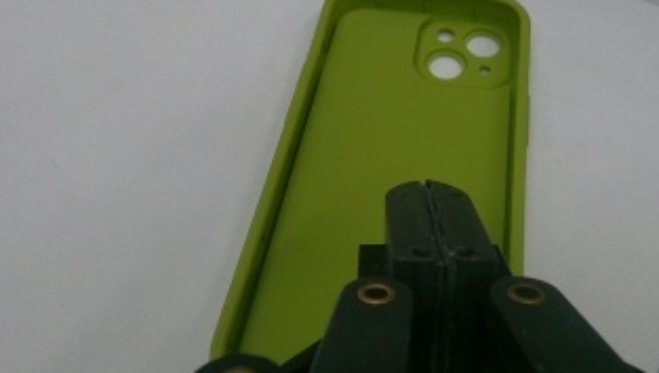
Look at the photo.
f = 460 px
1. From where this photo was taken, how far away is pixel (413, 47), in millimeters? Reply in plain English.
The estimated depth of pixel (413, 47) from the camera is 170 millimeters.
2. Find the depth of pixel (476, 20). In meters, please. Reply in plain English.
Pixel (476, 20) appears at a camera distance of 0.172 meters.
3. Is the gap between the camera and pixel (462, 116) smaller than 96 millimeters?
no
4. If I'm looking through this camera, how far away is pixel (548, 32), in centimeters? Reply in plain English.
Measured from the camera, pixel (548, 32) is 16.8 centimeters away.
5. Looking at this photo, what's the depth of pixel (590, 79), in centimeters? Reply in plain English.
From the lens, pixel (590, 79) is about 15.5 centimeters away.
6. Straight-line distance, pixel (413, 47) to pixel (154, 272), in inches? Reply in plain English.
The real-world distance between pixel (413, 47) and pixel (154, 272) is approximately 4.6 inches.
